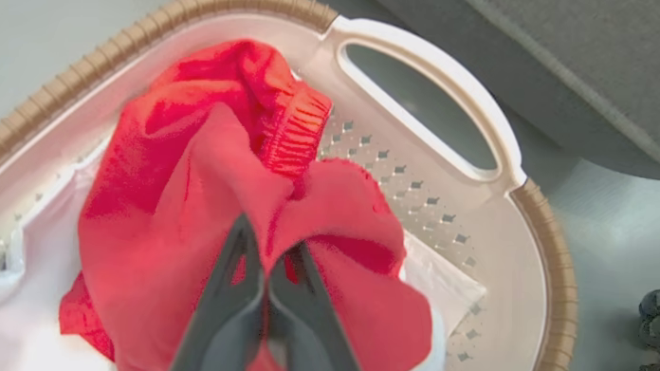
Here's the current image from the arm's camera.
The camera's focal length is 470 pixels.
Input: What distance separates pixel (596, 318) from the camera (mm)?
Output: 401 millimetres
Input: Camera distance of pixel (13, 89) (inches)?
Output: 11.4 inches
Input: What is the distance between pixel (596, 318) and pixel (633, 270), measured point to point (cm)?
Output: 6.3 centimetres
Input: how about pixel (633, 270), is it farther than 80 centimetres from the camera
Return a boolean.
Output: False
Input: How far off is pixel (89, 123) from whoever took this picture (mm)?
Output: 182 millimetres
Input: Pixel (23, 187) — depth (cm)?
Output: 17.3 centimetres
